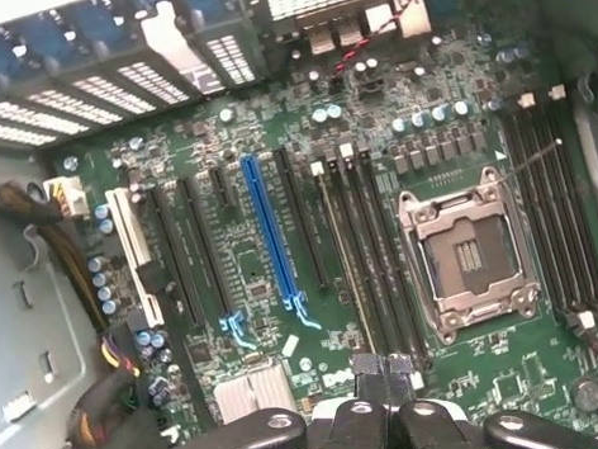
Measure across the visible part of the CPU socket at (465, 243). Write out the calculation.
True size ≈ 8.4 cm
Opposite edges: (451, 194), (488, 319)
Apparent size = sqrt((488 - 451)^2 + (319 - 194)^2) = 130 px
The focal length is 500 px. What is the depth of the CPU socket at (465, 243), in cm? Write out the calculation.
Depth = focal length * true size / apparent size = 500 * 8.4 / 130 = 32.3 cm
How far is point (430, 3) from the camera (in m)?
0.306
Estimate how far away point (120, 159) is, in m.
0.309
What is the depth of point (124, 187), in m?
0.309
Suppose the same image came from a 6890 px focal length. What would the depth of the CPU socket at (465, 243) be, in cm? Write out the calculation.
Depth = focal length * true size / apparent size = 6890 * 8.4 / 130 = 445.2 cm
